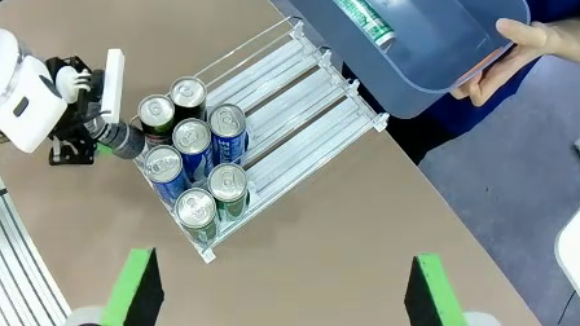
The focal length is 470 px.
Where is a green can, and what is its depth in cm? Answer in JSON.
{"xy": [227, 180], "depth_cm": 59.2}
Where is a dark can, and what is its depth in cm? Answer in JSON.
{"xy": [192, 133], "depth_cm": 61.2}
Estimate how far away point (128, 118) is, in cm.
76.9
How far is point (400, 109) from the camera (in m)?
0.52
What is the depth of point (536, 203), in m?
1.73
